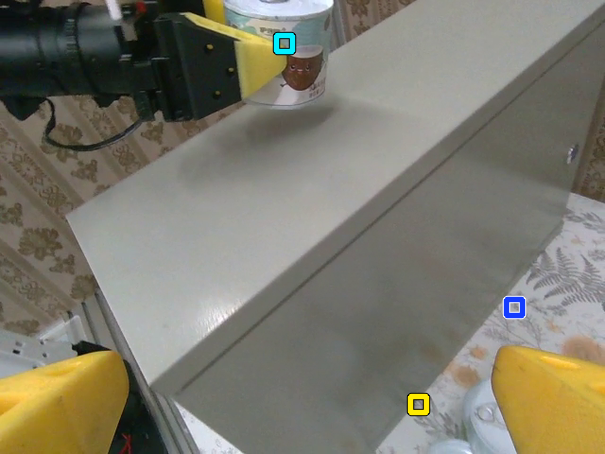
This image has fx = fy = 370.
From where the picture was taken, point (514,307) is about 51 centimetres away.
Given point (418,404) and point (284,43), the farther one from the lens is point (418,404).
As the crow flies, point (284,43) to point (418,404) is 44 centimetres.
